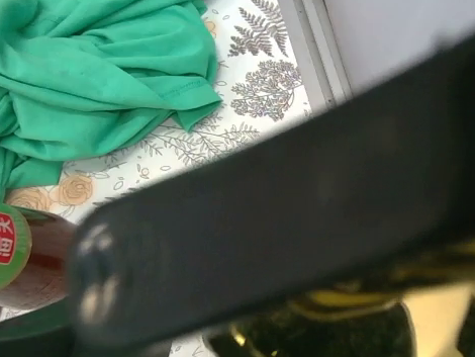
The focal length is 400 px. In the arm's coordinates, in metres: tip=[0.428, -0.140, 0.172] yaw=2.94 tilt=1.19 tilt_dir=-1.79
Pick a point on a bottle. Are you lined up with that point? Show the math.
Bottle: at (14, 247)
Going straight down, the gripper lands at: (276, 292)
Offset right in the image ≈ -0.113 m
Offset up in the image ≈ 0.004 m
Image right, in the arm's axes = (cos(yaw), sin(yaw)) = (cos(2.94), sin(2.94)) = (-0.980, 0.200)
Image up, in the arm's axes = (-sin(yaw), cos(yaw)) = (-0.200, -0.980)
Move = offset right * image right + offset up * image up = -0.113 * (-0.980, 0.200) + 0.004 * (-0.200, -0.980) = (0.110, -0.027) m
New position = tip + move = (0.428, -0.140) + (0.110, -0.027) = (0.538, -0.167) m
Distance to move = sqrt(0.110^2 + (-0.027)^2) = 0.113 m
Lined up (within 0.02 m)? 0.113 >= 0.02, so no
